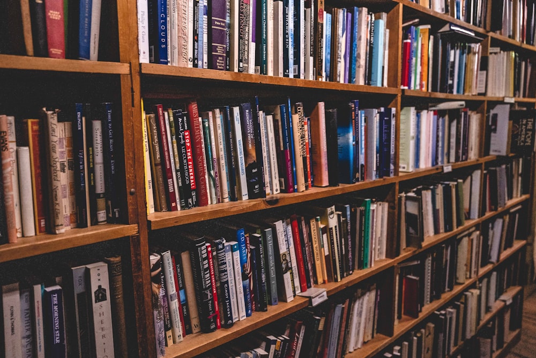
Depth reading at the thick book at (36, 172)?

The thick book at (36, 172) sits about 34.7 inches away.

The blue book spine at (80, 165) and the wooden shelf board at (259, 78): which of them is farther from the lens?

It would be the wooden shelf board.

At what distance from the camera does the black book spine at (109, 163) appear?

Looks like 36.8 inches.

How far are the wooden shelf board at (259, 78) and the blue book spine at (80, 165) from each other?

It's about 17.9 inches.

